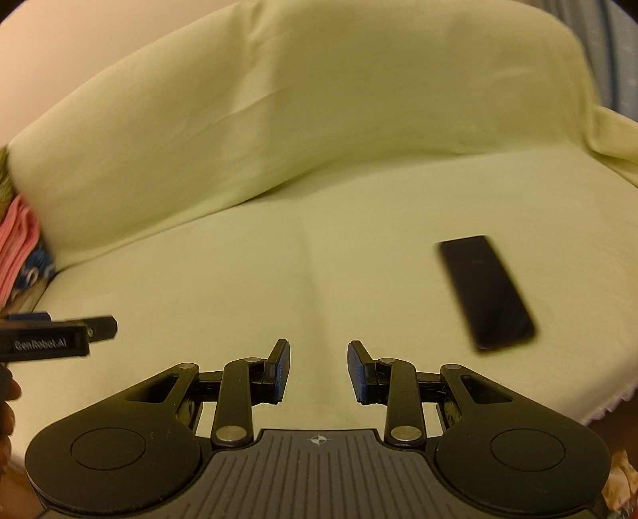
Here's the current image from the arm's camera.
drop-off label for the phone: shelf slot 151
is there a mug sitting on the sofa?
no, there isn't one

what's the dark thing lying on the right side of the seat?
a black smartphone

100cm — is the pale green sheet near <319, 248> closer than that to the camera? Answer yes or no.
yes

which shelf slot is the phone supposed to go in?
the phone should go in shelf slot 151.

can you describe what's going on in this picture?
a black two-fingered gripper is held open in front of a sofa draped in a pale yellow-green cover. a dark phone lies on the seat, and some pink and blue fabric is bunched at the left edge. part of a hand shows at the lower left.

